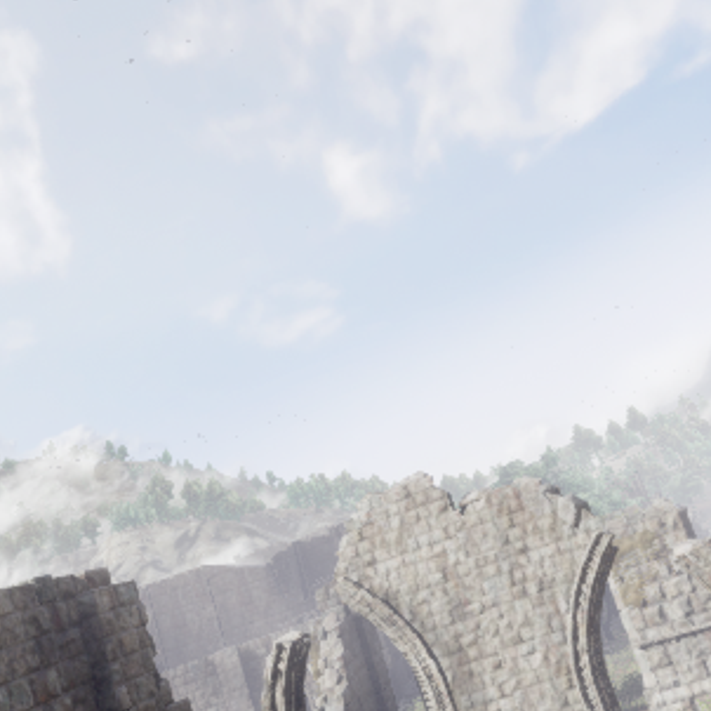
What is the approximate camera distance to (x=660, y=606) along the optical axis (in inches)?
891

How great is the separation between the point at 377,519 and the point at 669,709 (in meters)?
13.7

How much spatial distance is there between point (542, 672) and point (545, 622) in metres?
0.90

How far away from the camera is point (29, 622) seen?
405 inches

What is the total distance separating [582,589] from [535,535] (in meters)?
1.29

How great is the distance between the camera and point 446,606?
1429 centimetres

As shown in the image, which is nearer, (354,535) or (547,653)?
(547,653)

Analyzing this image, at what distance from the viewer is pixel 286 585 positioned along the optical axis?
6693 cm

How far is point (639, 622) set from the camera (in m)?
22.7

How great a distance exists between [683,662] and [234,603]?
42.2 m

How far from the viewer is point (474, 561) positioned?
47.0ft

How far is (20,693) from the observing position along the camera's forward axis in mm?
9633

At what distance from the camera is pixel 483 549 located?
14.3 metres

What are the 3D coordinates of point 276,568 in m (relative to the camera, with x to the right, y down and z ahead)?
(-6.96, 19.86, 67.42)

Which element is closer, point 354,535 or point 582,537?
point 582,537

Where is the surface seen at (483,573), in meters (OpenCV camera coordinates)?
(2.51, 4.33, 14.22)

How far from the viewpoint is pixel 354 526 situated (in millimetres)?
15040

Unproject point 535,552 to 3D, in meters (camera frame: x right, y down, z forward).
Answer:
(3.47, 3.88, 14.06)

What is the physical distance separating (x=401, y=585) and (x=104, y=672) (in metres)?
5.82

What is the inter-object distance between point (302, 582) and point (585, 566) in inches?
2175
